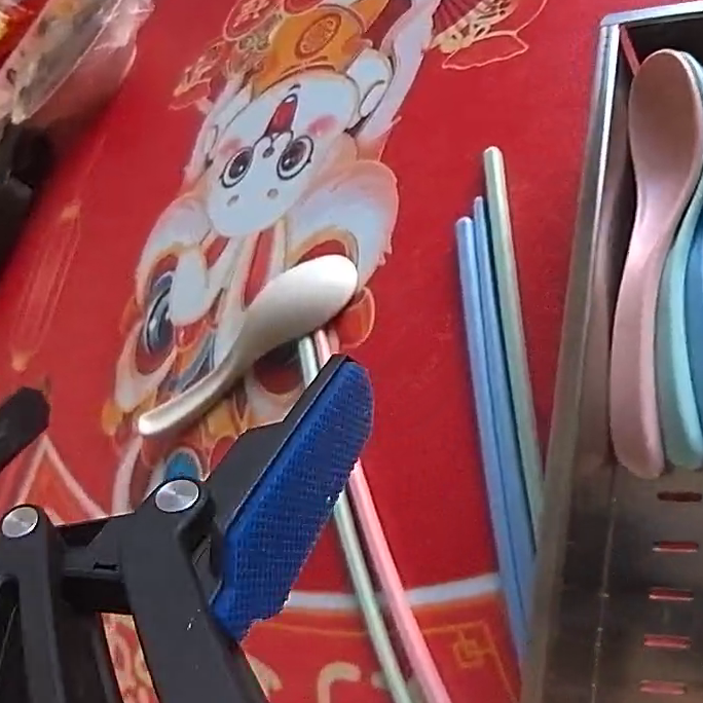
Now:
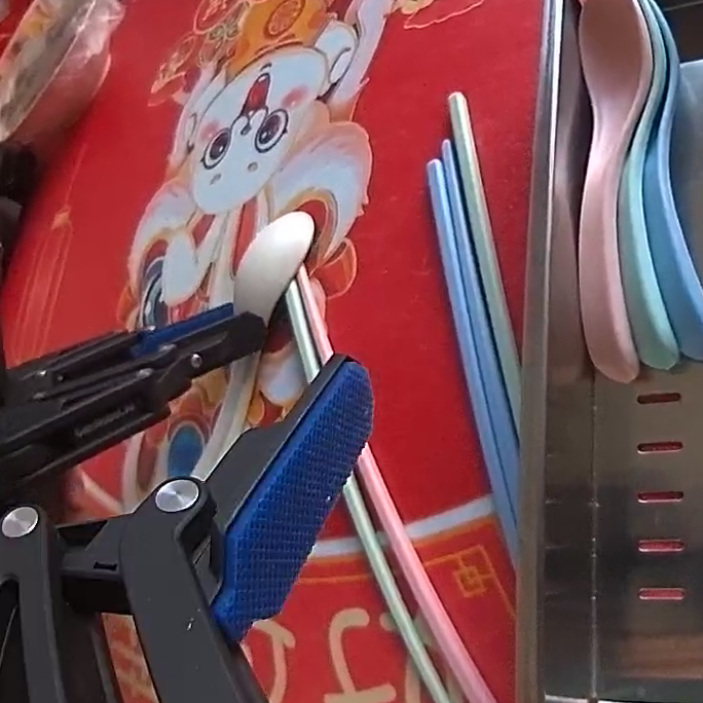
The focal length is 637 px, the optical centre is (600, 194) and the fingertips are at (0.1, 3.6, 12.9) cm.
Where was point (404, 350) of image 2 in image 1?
[418, 415]
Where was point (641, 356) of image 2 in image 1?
[667, 452]
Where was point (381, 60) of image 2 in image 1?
[416, 98]
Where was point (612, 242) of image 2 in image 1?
[648, 331]
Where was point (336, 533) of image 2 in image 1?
[332, 587]
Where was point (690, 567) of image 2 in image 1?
[693, 664]
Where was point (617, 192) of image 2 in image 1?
[658, 281]
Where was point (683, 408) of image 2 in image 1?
out of view
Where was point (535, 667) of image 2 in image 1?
out of view
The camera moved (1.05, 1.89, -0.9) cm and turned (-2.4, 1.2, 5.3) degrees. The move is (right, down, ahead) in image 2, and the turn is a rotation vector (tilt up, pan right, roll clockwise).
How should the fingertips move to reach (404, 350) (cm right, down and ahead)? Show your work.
In image 1: (418, 415)
Lens distortion: too large to triangulate
Estimated depth ≈ 23.5 cm
Right of the camera ≈ -7.7 cm
Down from the camera ≈ 6.1 cm
From the fingertips = (right, down, depth) - fingertips = (-7.7, 6.1, 23.5) - (0.1, 3.6, 12.9) = (-7.8, 2.5, 10.6) cm
Would the fingertips close on that exact spot? no
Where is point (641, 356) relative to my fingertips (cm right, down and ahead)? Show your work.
In image 1: (667, 452)
Lens distortion: too large to triangulate
Estimated depth ≈ 19.6 cm
Right of the camera = (x - centre x) · depth / focal length = (641 - 600) · 19.6 / 637 = 1.3 cm
Down from the camera = (y - centre y) · depth / focal length = (356 - 194) · 19.6 / 637 = 5.0 cm
From the fingertips = (right, down, depth) - fingertips = (1.3, 5.0, 19.6) - (0.1, 3.6, 12.9) = (1.2, 1.4, 6.7) cm
Would the fingertips close on that exact spot? no
